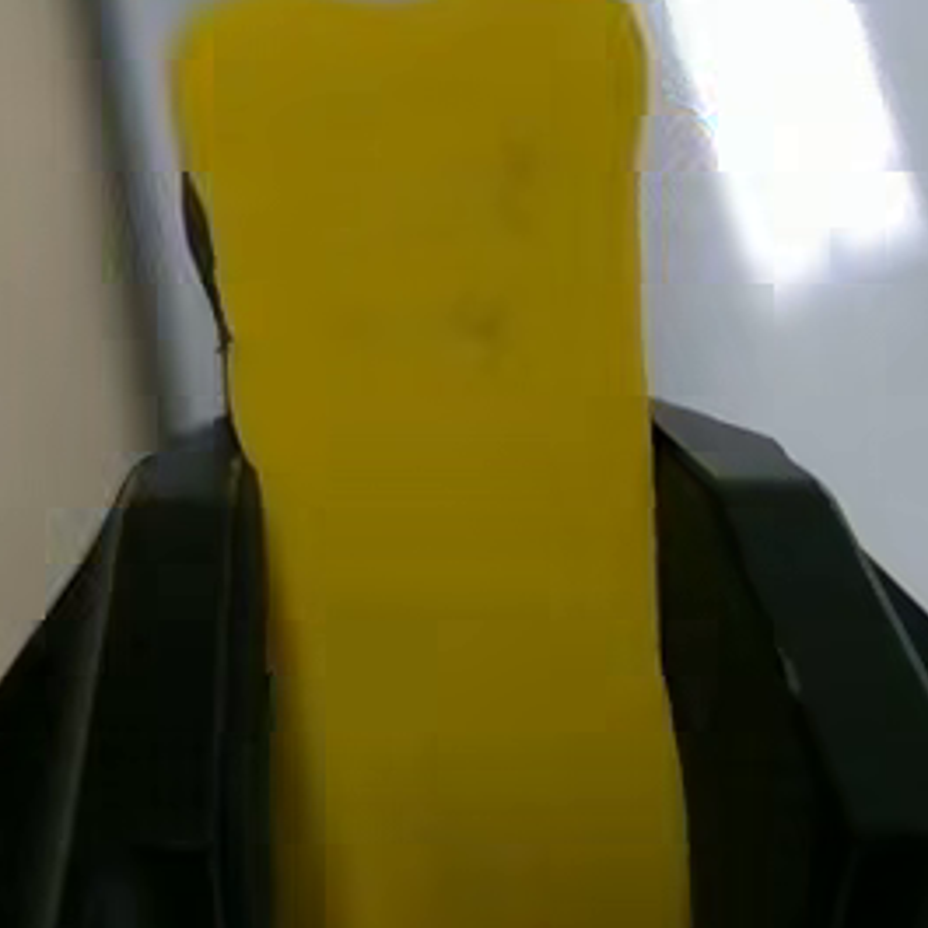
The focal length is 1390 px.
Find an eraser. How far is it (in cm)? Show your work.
Pixel: (439, 449)
Endpoints: (259, 496), (654, 474)
Size in the image = sqrt((654 - 259)^2 + (496 - 474)^2) = 396 px
Real size: about 2.4 cm
Depth = focal length * real size / size in the image = 1390 * 2.4 / 396 = 8.4 cm
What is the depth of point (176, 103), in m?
0.090
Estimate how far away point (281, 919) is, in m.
0.080
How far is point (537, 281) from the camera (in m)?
0.087
